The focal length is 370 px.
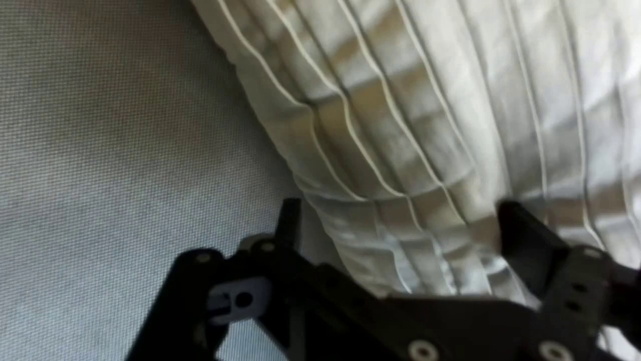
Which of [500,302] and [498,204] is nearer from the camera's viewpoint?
[500,302]

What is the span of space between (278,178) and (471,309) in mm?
113

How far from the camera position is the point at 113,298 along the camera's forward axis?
0.159 metres

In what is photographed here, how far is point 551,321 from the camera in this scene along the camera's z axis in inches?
3.05

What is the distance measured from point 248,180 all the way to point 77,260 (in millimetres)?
78

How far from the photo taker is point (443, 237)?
0.151 m

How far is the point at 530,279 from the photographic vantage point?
5.26 inches

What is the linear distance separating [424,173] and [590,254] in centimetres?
5.8

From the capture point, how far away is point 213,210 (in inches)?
6.76

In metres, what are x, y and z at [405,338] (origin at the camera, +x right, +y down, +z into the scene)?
(0.016, 0.031, 0.072)

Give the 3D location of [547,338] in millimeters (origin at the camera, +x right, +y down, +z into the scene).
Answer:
(44, 31, 72)

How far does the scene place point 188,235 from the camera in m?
0.168

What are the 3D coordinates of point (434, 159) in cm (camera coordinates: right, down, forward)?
(4.2, -0.8, 13.8)

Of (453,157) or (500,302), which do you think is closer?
(500,302)

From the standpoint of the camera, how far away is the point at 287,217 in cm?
13.9

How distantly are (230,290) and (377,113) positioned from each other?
0.078 metres

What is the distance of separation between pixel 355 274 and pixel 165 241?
0.090m

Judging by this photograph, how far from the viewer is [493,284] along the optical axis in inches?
6.23

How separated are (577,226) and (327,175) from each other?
10.6 centimetres

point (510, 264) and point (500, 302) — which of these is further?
point (510, 264)

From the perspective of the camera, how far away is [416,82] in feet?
0.420
